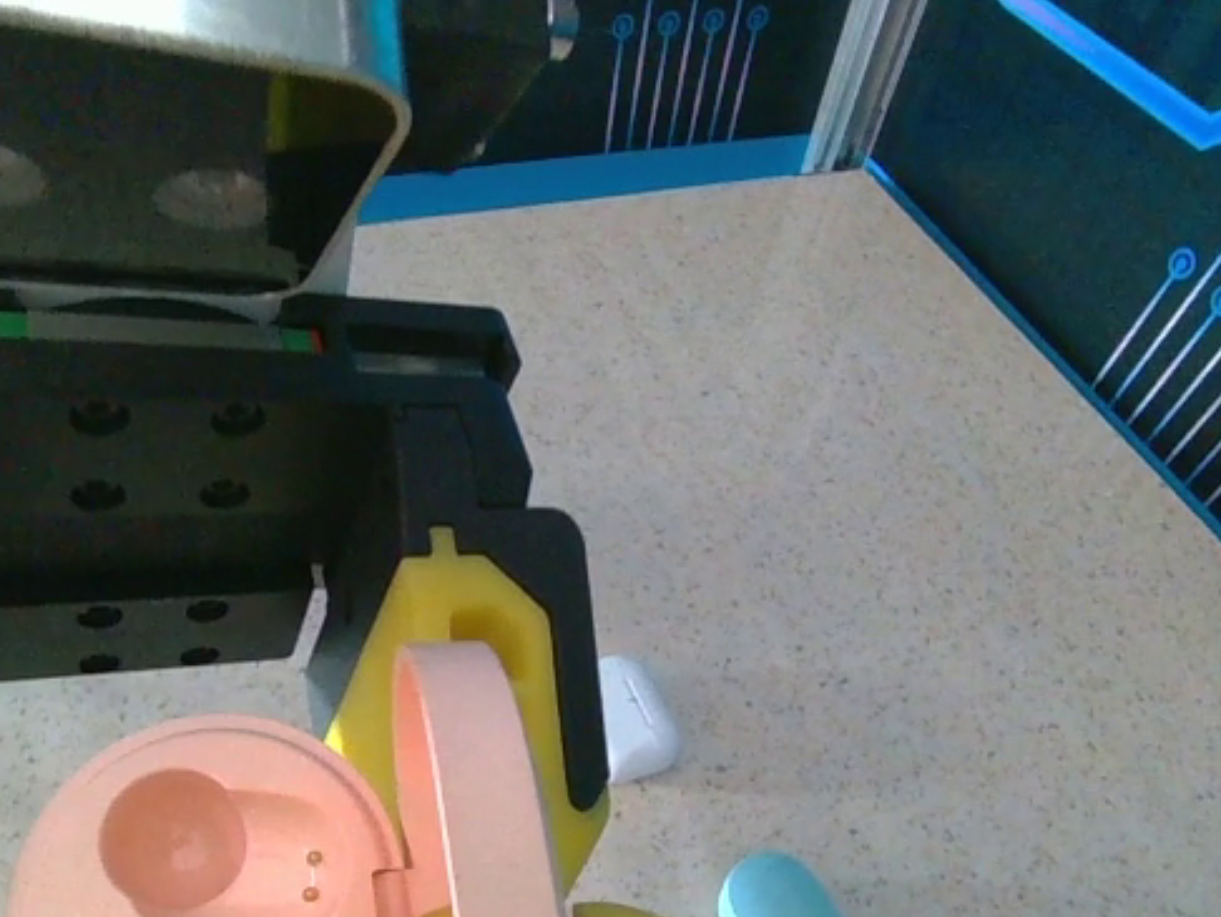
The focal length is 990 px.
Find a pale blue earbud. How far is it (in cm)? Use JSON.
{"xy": [787, 913], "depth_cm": 38.2}
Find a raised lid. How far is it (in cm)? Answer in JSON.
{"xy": [486, 855], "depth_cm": 7.4}
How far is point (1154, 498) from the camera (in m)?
0.582
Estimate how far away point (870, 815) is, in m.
0.440
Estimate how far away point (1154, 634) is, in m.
0.517
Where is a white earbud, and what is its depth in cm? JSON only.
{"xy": [636, 714], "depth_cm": 43.8}
